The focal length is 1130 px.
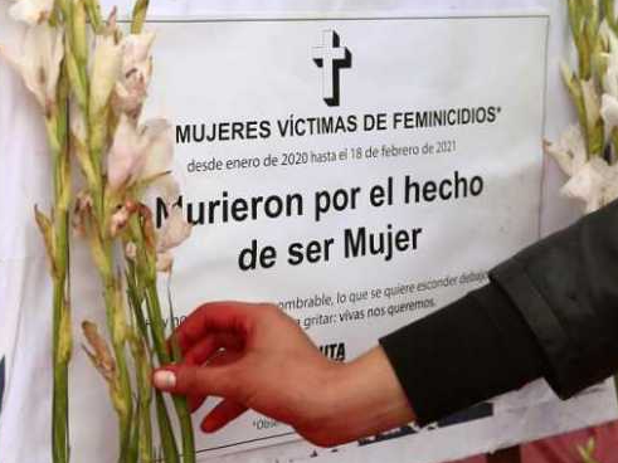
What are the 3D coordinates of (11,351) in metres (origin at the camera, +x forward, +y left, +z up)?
(0.89, 0.23, -0.09)

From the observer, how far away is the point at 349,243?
1051 millimetres

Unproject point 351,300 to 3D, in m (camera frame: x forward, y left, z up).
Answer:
(1.07, -0.04, -0.06)

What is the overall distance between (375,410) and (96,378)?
0.77 ft

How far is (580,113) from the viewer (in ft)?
3.82

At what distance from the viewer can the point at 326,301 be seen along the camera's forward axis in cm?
105

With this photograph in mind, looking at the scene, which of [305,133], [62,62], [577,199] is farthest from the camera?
[577,199]

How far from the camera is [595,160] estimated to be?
1.14 metres

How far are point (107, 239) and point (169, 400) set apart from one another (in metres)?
0.19

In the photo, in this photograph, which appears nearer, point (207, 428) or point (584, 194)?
point (207, 428)

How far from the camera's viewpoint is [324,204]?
1028 mm

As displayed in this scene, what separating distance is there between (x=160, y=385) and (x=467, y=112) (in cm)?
43

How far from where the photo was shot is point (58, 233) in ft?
2.82

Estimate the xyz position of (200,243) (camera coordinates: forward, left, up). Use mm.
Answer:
(969, 93, -10)

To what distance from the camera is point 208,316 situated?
3.09ft

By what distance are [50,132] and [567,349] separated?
0.42 m

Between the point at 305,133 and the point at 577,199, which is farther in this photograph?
the point at 577,199

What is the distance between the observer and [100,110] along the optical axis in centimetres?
84

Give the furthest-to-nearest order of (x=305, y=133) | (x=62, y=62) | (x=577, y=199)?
(x=577, y=199) > (x=305, y=133) > (x=62, y=62)

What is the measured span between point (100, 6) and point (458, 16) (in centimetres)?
38

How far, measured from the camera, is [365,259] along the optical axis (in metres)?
1.07

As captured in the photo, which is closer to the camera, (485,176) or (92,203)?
(92,203)

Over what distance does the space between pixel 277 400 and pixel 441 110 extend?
0.38 meters
